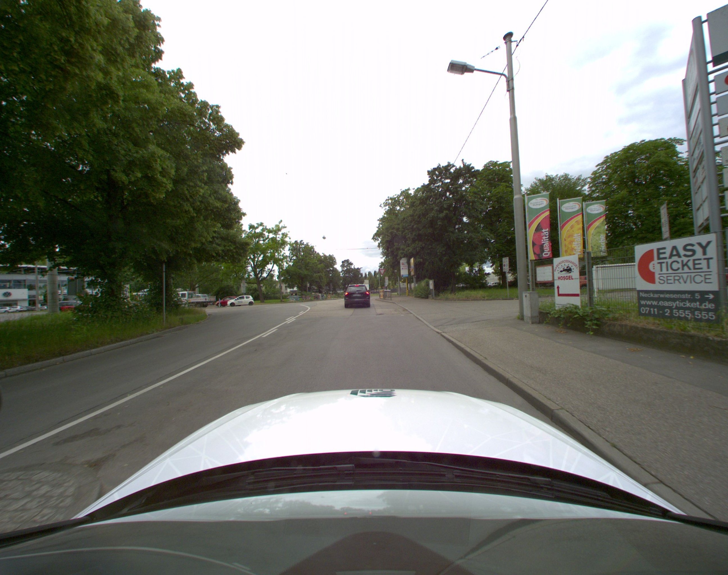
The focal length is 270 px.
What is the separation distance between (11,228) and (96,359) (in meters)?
8.69

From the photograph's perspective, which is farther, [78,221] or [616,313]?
[78,221]

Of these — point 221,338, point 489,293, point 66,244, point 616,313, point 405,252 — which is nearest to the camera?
point 616,313

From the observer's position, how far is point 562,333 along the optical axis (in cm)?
626

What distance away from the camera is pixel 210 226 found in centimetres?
1646

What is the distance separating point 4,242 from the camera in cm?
1035

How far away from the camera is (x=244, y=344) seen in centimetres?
793

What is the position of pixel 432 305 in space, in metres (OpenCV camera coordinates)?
(3.99, 1.22, 17.17)

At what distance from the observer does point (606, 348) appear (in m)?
4.93

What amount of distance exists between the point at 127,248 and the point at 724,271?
17331mm

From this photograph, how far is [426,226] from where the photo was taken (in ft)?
75.8

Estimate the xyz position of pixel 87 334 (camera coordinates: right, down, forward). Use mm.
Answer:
(-8582, 1464, 8296)

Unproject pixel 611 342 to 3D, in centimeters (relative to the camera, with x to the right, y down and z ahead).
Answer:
(467, 107, 525)

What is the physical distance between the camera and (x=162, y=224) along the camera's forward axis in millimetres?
14089

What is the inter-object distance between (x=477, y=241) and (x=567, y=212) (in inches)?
292

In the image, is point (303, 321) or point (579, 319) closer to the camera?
point (579, 319)

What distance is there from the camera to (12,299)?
246ft

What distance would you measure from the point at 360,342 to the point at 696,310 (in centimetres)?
676

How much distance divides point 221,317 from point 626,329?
63.6 feet

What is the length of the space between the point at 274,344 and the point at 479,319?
273 inches

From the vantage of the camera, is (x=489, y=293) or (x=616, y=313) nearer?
(x=616, y=313)

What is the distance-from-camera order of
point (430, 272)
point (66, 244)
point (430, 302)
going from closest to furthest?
point (66, 244)
point (430, 302)
point (430, 272)

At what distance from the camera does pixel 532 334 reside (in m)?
6.55
